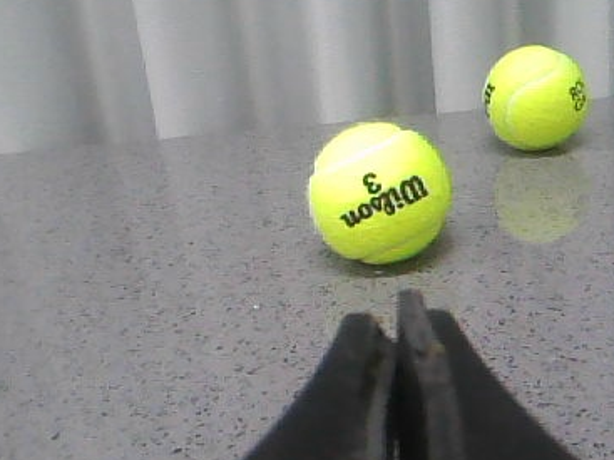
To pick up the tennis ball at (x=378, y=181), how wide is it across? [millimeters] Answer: 67 mm.
